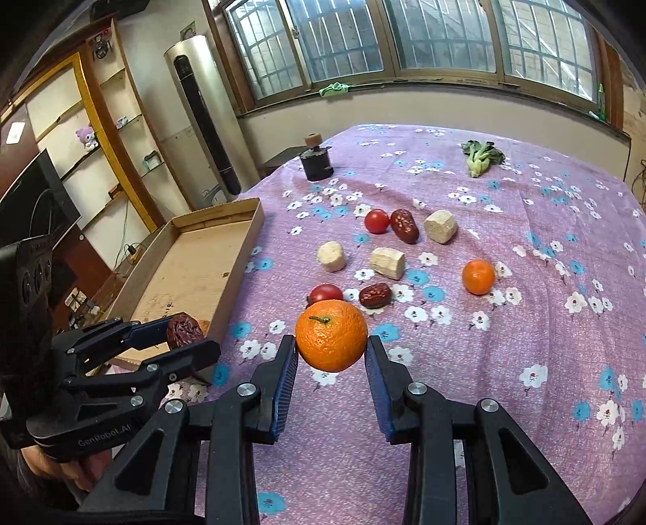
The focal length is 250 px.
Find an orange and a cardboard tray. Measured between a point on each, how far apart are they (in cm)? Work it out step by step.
Orange: pixel (330, 330), depth: about 10.9 cm
Cardboard tray: pixel (191, 270), depth: about 34.2 cm
Offset in the image plane: about 21.5 cm
Depth offset = 34.2 - 10.9 = 23.3 cm
Straight-line distance = sqrt(offset in the image plane^2 + depth offset^2) = sqrt(21.5^2 + 23.3^2) = 31.7 cm
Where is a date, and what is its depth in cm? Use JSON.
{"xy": [402, 221], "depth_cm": 27.8}
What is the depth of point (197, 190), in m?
1.954
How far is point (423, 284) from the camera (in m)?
0.240
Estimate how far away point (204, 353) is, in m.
0.137
